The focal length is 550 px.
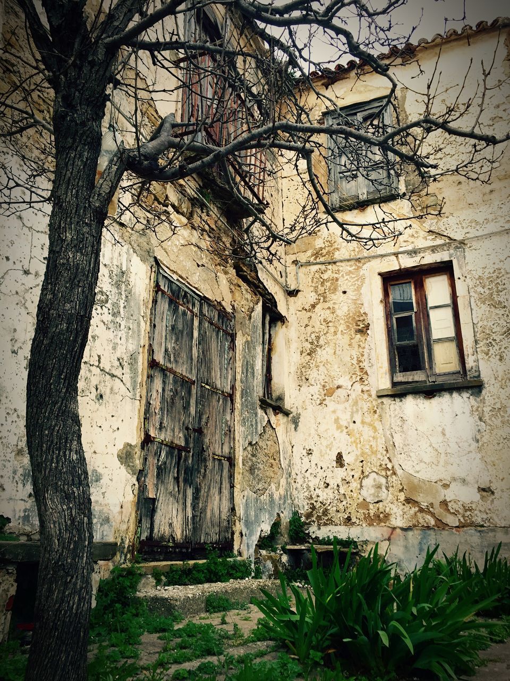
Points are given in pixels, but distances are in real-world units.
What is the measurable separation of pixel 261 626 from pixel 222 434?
2.70 metres

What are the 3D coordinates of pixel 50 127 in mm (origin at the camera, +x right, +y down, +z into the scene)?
(-1070, -1112, 2863)

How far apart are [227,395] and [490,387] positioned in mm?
3189

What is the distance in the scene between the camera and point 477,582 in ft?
11.6

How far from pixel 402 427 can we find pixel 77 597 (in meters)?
5.57

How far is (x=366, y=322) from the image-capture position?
24.5 feet

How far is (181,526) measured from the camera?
463 cm

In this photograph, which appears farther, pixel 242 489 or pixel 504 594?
pixel 242 489

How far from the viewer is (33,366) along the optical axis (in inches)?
82.5

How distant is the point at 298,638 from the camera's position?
8.27 ft

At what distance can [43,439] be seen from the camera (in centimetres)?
202

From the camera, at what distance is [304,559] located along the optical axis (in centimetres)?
672

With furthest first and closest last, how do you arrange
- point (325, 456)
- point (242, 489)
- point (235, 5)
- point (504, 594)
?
point (325, 456) → point (242, 489) → point (504, 594) → point (235, 5)

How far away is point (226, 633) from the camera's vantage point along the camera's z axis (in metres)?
3.07

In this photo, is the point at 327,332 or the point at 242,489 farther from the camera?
the point at 327,332

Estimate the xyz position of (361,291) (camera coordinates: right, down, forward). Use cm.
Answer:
(148, -68, 763)

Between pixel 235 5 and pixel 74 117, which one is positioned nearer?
pixel 74 117

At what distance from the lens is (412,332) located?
7.35 metres

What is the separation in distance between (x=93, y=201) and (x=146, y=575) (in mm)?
2798

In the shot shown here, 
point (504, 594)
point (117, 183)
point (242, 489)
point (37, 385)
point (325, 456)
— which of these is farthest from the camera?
point (325, 456)

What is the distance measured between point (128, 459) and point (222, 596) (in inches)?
47.6

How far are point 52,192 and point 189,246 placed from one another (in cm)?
314

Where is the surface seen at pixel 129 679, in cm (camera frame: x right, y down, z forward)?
(-53, 142, 230)
